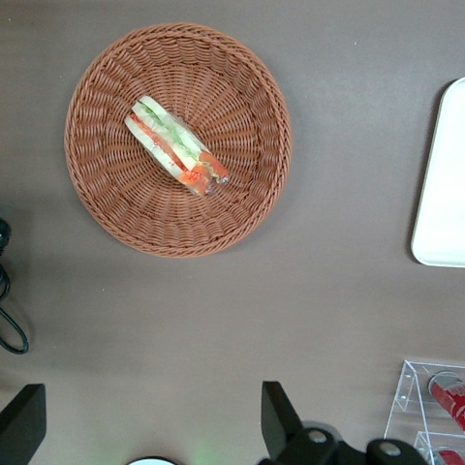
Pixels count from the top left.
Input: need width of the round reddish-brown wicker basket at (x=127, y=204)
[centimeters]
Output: 28.9 centimeters
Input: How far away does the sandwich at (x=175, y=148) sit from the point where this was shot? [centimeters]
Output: 42.5 centimeters
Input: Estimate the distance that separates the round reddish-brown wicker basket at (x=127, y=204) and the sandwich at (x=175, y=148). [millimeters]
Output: 152 millimeters
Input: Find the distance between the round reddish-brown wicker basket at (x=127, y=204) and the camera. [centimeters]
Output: 54.3 centimeters
